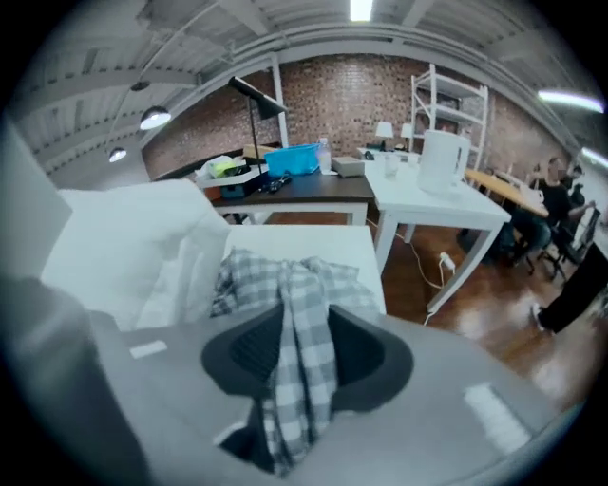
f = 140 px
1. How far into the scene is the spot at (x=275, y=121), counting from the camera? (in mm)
around 2150 mm
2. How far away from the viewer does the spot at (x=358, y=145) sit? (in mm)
around 2101 mm
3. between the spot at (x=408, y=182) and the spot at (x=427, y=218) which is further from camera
the spot at (x=408, y=182)
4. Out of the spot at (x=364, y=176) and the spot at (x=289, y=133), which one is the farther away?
the spot at (x=289, y=133)
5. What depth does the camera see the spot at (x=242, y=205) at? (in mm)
around 604 mm
